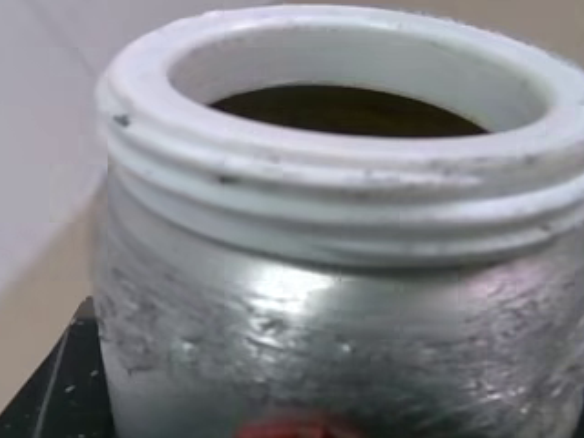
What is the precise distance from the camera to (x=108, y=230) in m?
0.059

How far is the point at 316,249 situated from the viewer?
0.172 feet

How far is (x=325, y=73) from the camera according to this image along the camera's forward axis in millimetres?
71

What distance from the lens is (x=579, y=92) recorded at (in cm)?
6.5

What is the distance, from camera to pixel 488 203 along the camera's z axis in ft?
0.174

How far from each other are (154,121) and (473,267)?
26 millimetres

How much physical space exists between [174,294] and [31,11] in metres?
0.575

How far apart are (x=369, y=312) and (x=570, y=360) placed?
1.9 cm

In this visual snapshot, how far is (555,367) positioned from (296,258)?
2.3 centimetres

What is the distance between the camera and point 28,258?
56.4cm

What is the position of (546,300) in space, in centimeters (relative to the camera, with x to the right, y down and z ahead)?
(1.9, 0.6, 5.7)

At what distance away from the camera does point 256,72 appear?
0.069 metres

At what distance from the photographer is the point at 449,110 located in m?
0.070

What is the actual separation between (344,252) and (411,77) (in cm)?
2.5

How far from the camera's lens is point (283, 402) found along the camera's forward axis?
0.055 m

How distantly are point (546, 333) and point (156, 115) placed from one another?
0.113 ft

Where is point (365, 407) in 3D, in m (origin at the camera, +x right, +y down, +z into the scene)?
(0.006, 0.014, 0.055)

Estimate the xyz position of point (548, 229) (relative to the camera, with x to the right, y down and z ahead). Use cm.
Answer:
(1.9, 0.1, 5.6)
